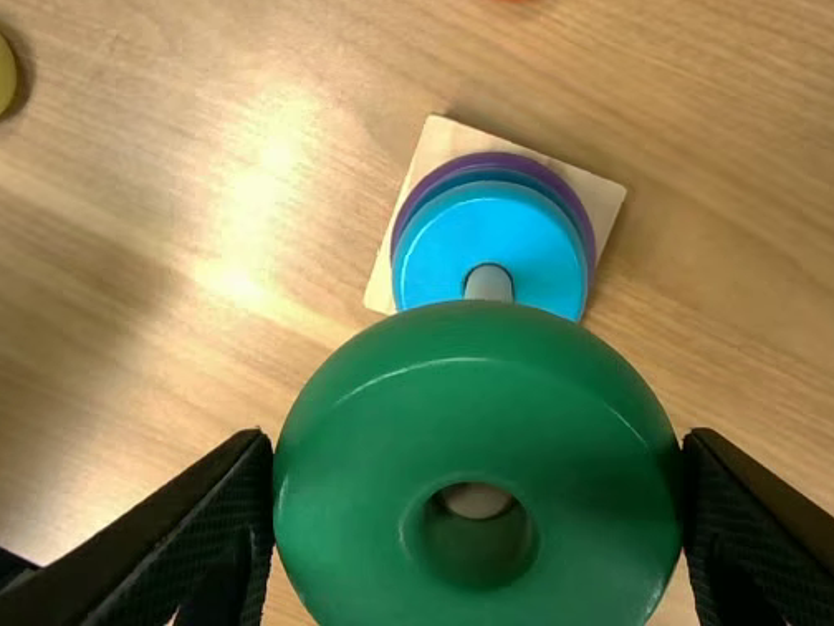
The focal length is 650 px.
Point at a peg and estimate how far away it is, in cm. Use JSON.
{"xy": [488, 284], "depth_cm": 19.0}
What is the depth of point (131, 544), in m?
0.061
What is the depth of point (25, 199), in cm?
28.9
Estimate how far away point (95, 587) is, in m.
0.055
